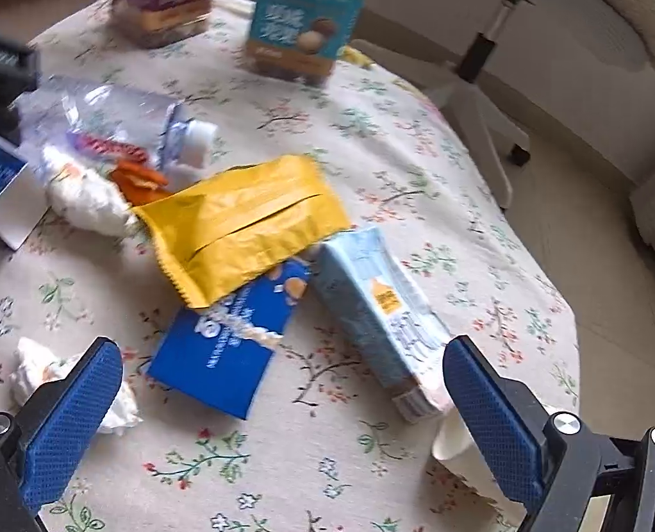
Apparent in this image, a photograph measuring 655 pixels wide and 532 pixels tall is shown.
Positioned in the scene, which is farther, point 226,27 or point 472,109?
point 472,109

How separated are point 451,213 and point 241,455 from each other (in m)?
0.256

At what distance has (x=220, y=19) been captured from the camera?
383mm

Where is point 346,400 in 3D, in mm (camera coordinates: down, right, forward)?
(78, 12, 222)

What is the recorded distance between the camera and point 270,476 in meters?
0.184

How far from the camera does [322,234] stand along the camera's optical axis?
0.236 meters

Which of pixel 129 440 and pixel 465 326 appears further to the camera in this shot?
pixel 465 326

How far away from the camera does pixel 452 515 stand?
0.667 ft

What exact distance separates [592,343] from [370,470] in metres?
0.800

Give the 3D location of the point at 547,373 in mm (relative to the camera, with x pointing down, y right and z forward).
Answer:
(92, 185, 286)

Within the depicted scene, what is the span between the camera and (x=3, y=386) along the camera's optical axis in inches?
5.85

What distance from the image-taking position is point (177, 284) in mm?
175

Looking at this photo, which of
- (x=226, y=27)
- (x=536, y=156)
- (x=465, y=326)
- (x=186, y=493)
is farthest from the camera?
(x=536, y=156)

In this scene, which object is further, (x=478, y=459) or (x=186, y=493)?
(x=478, y=459)

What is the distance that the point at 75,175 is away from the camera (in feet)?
0.645

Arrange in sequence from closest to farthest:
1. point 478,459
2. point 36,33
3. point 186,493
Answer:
point 186,493 < point 478,459 < point 36,33

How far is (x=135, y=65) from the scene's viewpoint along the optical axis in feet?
0.981

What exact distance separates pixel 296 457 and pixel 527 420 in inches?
5.85

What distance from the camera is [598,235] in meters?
1.000

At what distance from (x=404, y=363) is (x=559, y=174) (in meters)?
1.177

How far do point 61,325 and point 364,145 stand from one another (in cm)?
27.8

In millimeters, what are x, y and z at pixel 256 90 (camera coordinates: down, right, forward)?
(-160, -62, 331)
